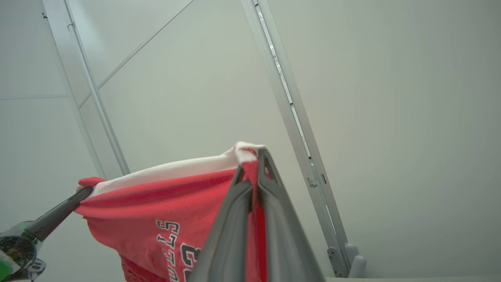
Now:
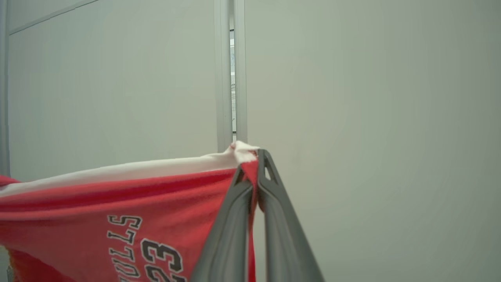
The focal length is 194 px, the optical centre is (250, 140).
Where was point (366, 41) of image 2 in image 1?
out of view
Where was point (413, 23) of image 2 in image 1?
out of view
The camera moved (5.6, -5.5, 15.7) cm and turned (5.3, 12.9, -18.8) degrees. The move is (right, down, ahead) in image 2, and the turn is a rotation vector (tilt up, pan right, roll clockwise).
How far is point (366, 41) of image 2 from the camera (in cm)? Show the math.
In image 1: out of view, so can't triangulate
Depth by eye: about 40.1 cm
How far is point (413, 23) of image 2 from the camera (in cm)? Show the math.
In image 1: out of view, so can't triangulate
Depth by eye: about 38.0 cm
